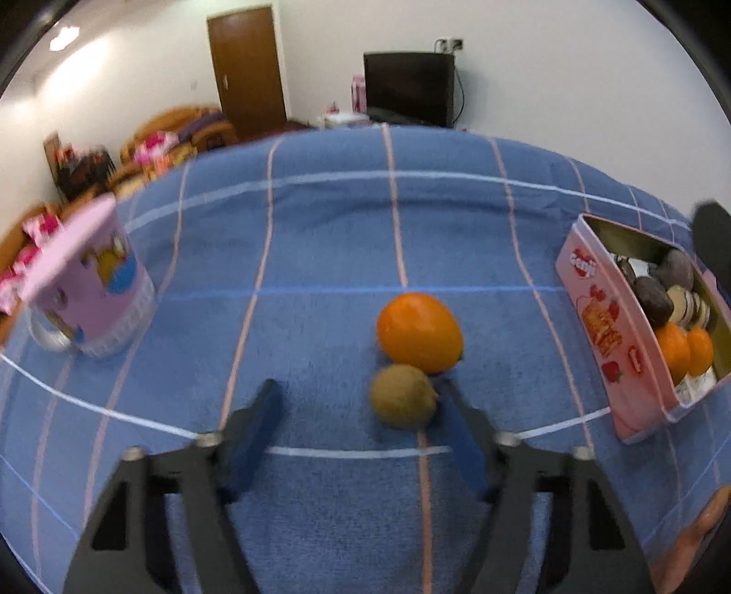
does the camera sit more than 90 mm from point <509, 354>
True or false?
True.
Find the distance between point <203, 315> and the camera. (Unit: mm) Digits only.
160
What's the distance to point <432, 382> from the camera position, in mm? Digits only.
128
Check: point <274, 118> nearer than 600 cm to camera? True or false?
True.
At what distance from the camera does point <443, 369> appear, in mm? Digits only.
117
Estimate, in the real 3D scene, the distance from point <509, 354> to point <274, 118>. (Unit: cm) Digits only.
444.1
